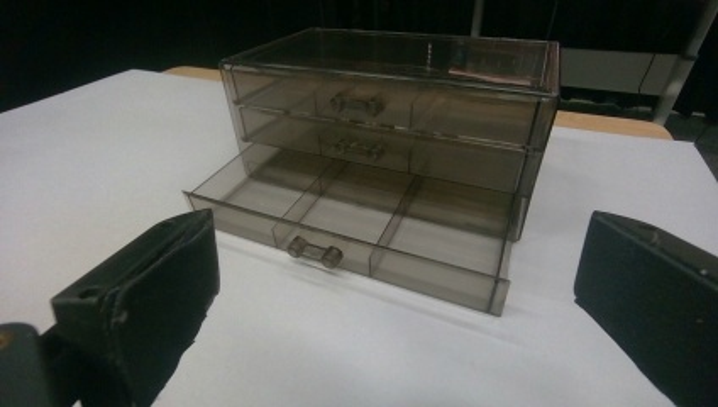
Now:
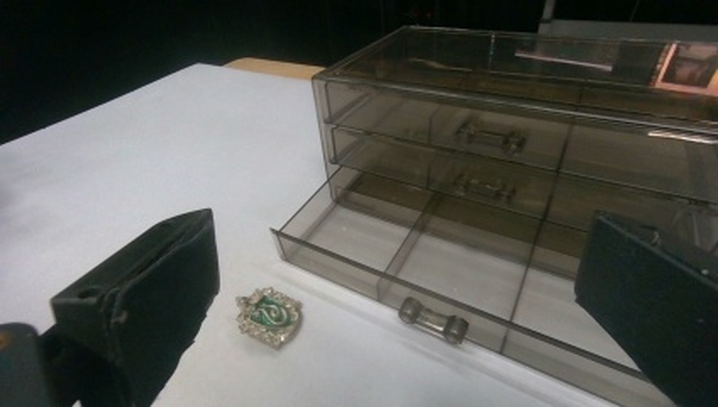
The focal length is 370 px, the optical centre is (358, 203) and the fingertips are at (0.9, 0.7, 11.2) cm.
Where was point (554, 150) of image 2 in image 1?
[408, 112]
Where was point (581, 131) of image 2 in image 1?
[429, 95]
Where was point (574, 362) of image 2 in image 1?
[427, 276]
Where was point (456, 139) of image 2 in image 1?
[333, 108]
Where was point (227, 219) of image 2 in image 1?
[149, 194]
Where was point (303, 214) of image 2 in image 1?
[216, 180]
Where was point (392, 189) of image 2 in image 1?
[296, 162]
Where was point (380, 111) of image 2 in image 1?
[278, 91]
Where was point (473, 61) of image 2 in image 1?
[361, 53]
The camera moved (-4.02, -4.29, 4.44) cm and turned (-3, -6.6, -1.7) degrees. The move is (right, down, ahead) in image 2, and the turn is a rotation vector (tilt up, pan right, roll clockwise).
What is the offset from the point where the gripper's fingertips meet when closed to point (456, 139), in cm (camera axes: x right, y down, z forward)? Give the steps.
Match in image 1: (333, 108)
Lens distortion: small
Corrected for the turn = (333, 108) rotated by (3, 6.6, 1.7) degrees = (379, 87)
Parallax in x = 379 - 456 = -77 px
Pixels from centre = 379 - 358 = 21 px
Depth = (focal length * move right - pixels from centre * move ahead) / parallax = (370 * (-4.02) - 21 * 4.44) / (-77) = (-1487.4 - 93.24) / (-77) = -1580.64 / (-77) = 20.5 cm
Right of the camera = (x - centre x) * depth / focal length = (456 - 358) * 20.5 / 370 = 5.4 cm
Down from the camera = (y - centre y) * depth / focal length = (139 - 203) * 20.5 / 370 = -3.5 cm
Offset = (right, down, depth) - fingertips = (5.4, -3.5, 20.5) - (0.9, 0.7, 11.2) = (4.5, -4.2, 9.3) cm
Between the fingers? no
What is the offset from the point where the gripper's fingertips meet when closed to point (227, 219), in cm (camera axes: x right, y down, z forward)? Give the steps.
Match in image 1: (149, 194)
Lens distortion: small
Corrected for the turn = (149, 194) rotated by (3, 6.6, 1.7) degrees = (202, 170)
Parallax in y = 170 - 219 = -49 px
Pixels from centre = 170 - 203 = -33 px
Depth = (focal length * move down - pixels from centre * move ahead) / parallax = (370 * (-4.29) - (-33) * 4.44) / (-49) = (-1587.3 - (-146.52)) / (-49) = -1440.78 / (-49) = 29.4 cm
Right of the camera = (x - centre x) * depth / focal length = (227 - 358) * 29.4 / 370 = -10.4 cm
Down from the camera = (y - centre y) * depth / focal length = (219 - 203) * 29.4 / 370 = 1.3 cm
Offset = (right, down, depth) - fingertips = (-10.4, 1.3, 29.4) - (0.9, 0.7, 11.2) = (-11.3, 0.6, 18.2) cm
Between the fingers? no
